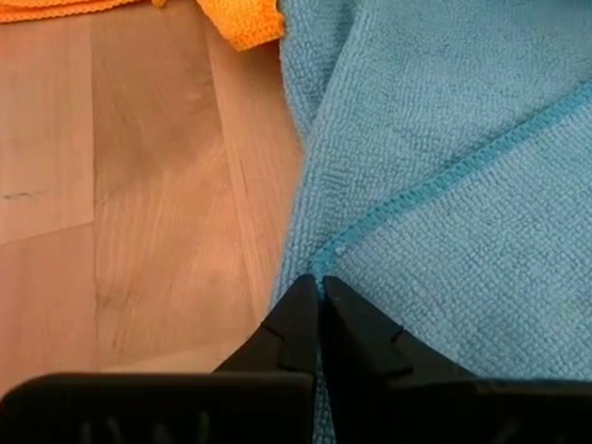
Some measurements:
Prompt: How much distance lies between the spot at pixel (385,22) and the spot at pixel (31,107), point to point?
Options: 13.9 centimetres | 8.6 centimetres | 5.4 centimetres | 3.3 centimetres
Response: 13.9 centimetres

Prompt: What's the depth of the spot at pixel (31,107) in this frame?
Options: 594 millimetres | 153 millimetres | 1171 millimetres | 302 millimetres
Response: 153 millimetres

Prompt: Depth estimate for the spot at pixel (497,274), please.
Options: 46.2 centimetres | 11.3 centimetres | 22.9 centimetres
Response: 11.3 centimetres

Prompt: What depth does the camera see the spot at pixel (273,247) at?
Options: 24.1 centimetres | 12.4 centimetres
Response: 12.4 centimetres

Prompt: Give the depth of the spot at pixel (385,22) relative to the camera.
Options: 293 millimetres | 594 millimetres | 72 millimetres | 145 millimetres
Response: 145 millimetres

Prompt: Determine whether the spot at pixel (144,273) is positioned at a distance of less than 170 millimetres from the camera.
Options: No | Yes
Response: Yes

